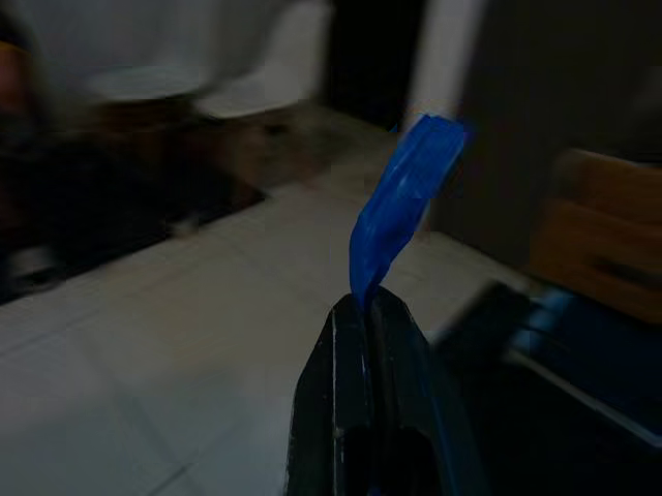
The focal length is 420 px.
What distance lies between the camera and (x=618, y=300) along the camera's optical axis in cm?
82.2

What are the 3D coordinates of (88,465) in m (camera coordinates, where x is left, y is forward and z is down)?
(0.483, 0.833, 0.443)

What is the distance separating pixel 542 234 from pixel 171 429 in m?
0.870

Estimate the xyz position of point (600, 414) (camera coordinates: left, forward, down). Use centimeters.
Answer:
(-64.3, 100.6, 41.3)

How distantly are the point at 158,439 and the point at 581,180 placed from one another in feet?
3.548

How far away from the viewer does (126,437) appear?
0.880m

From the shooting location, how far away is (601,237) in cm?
79.5

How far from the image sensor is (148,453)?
2.820 ft

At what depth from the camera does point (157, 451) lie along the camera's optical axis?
0.864 m

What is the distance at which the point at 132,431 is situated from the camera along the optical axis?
35.05 inches

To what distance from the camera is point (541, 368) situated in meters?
1.102

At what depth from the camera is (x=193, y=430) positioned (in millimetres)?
898

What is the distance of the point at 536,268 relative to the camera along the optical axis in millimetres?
856

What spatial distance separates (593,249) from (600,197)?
0.206 m

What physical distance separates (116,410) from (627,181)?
1.220 metres

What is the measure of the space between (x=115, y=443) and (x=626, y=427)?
1.146 metres

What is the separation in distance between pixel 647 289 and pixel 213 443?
2.987ft

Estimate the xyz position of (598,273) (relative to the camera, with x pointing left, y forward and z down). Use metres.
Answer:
(-0.519, 0.818, 0.060)
